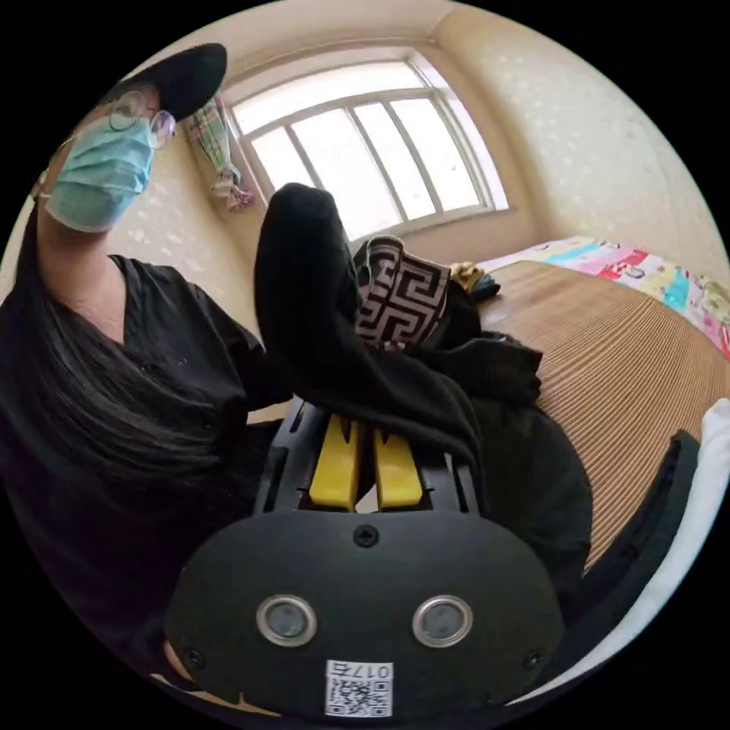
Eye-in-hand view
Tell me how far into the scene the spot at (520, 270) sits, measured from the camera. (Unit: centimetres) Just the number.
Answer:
73.5
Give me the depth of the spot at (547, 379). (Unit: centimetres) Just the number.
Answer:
30.3
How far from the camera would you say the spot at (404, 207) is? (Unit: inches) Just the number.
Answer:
50.0
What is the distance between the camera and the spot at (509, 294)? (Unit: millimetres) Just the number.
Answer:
611
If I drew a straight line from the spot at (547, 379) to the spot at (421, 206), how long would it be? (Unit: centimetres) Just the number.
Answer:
157.6
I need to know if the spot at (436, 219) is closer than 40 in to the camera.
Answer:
no
